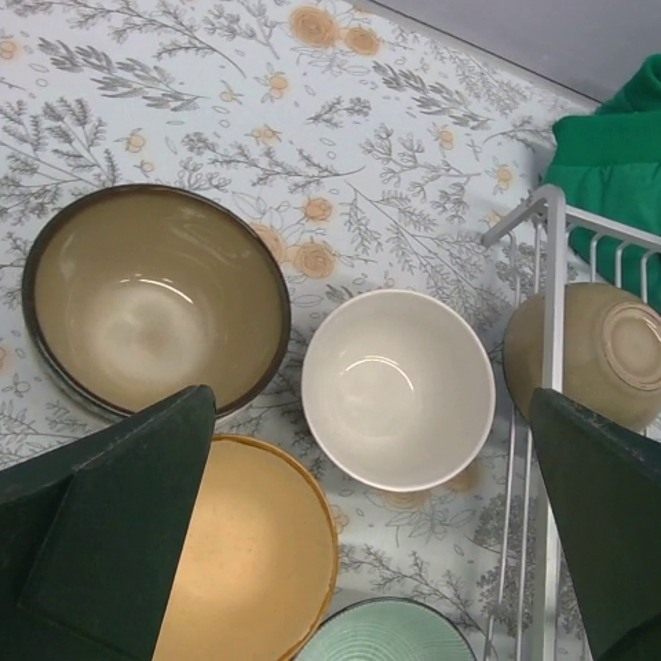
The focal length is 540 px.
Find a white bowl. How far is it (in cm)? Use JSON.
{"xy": [394, 386], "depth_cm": 36.0}
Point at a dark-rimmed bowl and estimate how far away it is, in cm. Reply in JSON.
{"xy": [153, 303], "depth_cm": 27.4}
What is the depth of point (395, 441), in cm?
35.7
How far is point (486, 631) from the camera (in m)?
0.346
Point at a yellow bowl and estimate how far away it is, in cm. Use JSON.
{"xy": [249, 551], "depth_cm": 30.7}
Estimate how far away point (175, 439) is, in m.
0.122
